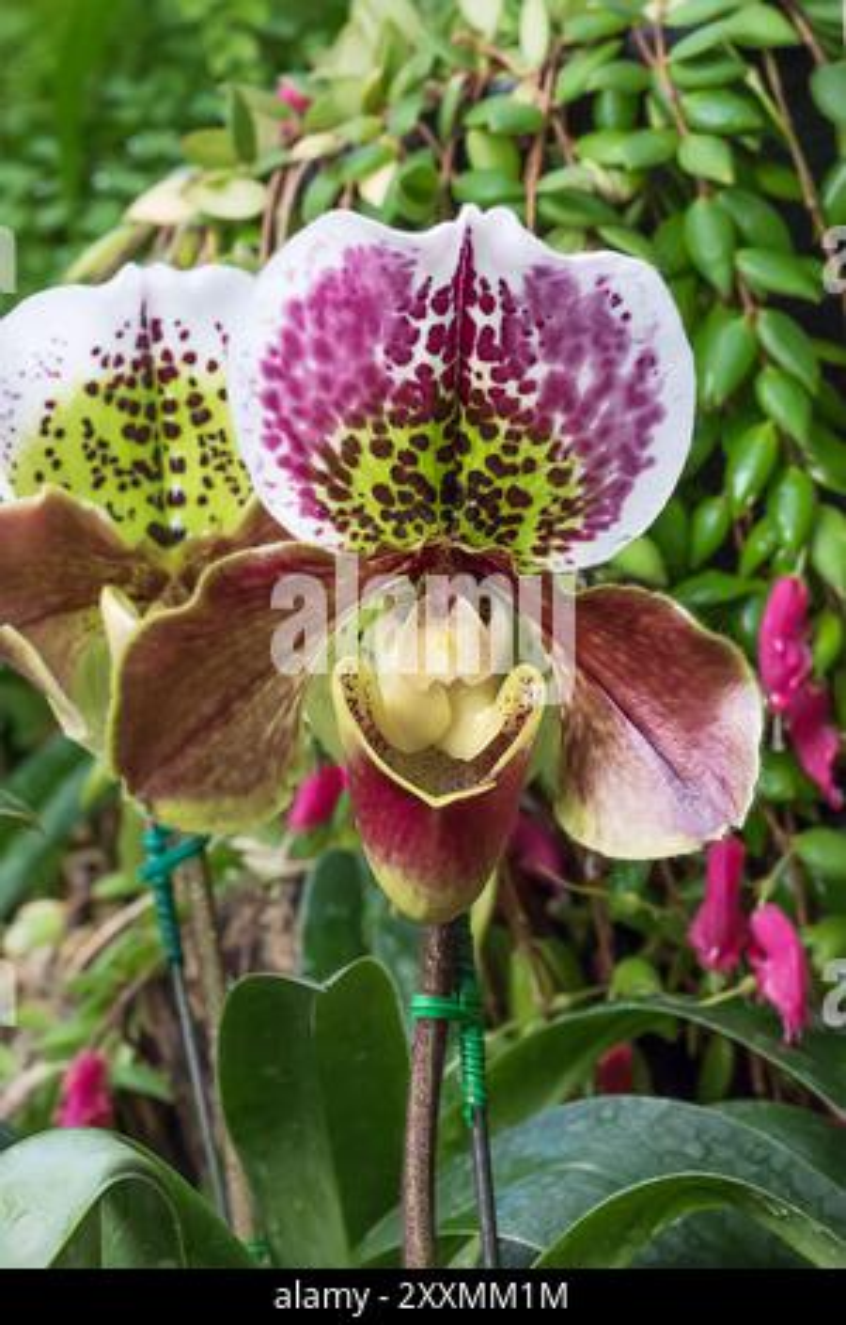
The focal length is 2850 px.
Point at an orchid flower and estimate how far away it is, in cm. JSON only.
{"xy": [458, 480], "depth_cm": 44.7}
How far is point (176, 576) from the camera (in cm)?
49.8
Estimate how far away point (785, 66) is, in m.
0.618
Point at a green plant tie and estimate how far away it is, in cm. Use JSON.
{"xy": [466, 1024], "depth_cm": 46.7}
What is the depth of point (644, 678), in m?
0.452
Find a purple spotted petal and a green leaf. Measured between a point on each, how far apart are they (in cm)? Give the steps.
Purple spotted petal: pixel (463, 390), depth ~ 43.5 cm
Green leaf: pixel (317, 1106), depth ~ 55.8 cm
Offset in the image plane ~ 13.1 cm
Depth offset = 55.8 - 43.5 = 12.3 cm
Distance = sqrt(offset in the image plane**2 + depth offset**2) = sqrt(13.1**2 + 12.3**2) = 18.0 cm
